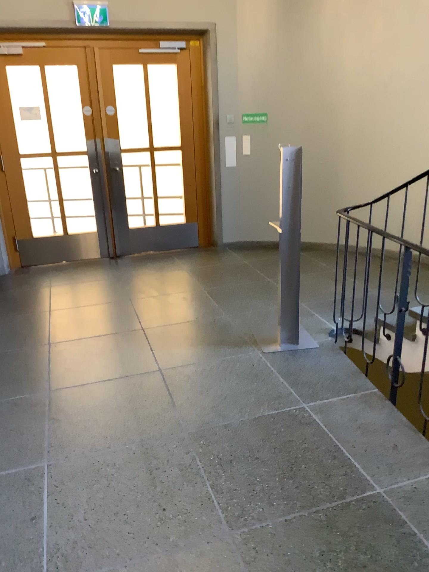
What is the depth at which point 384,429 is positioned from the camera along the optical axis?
243 cm

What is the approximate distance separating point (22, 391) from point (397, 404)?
86.2 inches

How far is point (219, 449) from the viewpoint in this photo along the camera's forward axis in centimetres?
233

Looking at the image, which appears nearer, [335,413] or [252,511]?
[252,511]

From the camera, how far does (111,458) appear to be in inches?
89.8

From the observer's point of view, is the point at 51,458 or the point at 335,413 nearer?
the point at 51,458

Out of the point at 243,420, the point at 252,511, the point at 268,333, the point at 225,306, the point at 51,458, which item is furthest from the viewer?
the point at 225,306

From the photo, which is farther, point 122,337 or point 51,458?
point 122,337

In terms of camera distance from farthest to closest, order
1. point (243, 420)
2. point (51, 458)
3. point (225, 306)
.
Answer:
point (225, 306) > point (243, 420) > point (51, 458)

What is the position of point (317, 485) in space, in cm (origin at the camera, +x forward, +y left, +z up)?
(208, -45, -90)

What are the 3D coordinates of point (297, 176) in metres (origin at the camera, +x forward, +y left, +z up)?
(3.09, -0.54, 0.67)

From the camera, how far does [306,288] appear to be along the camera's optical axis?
4.31m

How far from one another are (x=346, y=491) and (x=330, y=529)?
0.22 m

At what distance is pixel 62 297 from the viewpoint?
14.5 ft

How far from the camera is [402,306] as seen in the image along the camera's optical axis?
99.2 inches

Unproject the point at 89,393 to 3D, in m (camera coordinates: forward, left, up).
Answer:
(2.83, 0.74, -0.68)

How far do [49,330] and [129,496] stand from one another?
1.97 m

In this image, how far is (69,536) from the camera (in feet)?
6.14

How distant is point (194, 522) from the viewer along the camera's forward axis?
1.92 m

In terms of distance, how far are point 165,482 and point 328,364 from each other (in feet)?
4.61

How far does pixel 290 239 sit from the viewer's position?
315 centimetres

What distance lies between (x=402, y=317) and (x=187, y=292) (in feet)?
7.36

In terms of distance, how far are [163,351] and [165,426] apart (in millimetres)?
866
